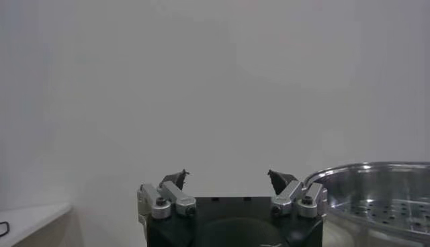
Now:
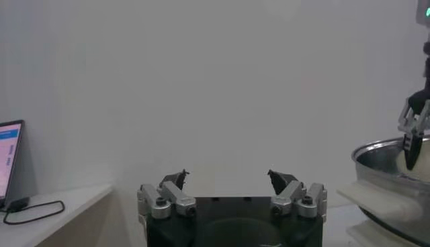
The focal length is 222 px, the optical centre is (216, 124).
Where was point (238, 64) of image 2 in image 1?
[207, 85]
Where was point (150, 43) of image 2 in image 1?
[120, 60]
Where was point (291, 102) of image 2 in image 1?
[257, 125]
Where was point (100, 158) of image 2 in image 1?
[60, 174]
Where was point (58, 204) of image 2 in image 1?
[4, 225]
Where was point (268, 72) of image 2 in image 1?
[236, 95]
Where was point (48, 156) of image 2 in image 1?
[1, 170]
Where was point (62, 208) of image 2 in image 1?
[7, 230]
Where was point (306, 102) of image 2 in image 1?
[271, 126]
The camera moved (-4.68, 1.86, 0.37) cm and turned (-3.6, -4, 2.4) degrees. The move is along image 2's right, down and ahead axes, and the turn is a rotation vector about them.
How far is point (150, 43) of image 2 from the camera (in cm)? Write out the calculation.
Match in image 1: (120, 60)
Lens distortion: small
Corrected for the turn = (120, 60) rotated by (3.6, 4, -2.4) degrees = (133, 50)
Disparity in x = 133 - 150 = -17 px
Pixels from centre = 133 - 216 = -83 px
Depth = (focal length * move right - pixels from centre * move ahead) / disparity = (222 * (-4.68) - (-83) * 0.37) / (-17) = (-1038.96 - (-30.71)) / (-17) = -1008.25 / (-17) = 59.3 cm
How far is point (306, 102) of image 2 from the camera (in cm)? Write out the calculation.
Match in image 1: (271, 126)
Lens distortion: small
Corrected for the turn = (271, 126) rotated by (3.6, 4, -2.4) degrees = (288, 109)
Disparity in x = 288 - 306 = -18 px
Pixels from centre = 288 - 216 = 72 px
Depth = (focal length * move right - pixels from centre * move ahead) / disparity = (222 * (-4.68) - 72 * 0.37) / (-18) = (-1038.96 - 26.64) / (-18) = -1065.6 / (-18) = 59.2 cm
